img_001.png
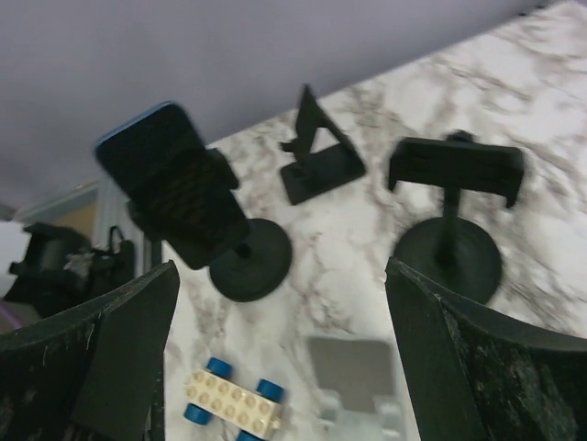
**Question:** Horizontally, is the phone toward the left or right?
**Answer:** Left

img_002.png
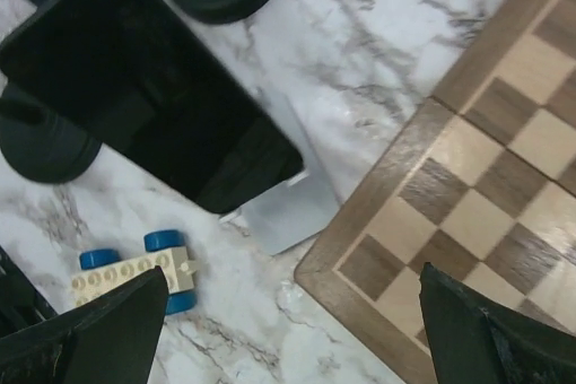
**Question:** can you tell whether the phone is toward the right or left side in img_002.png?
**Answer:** Left

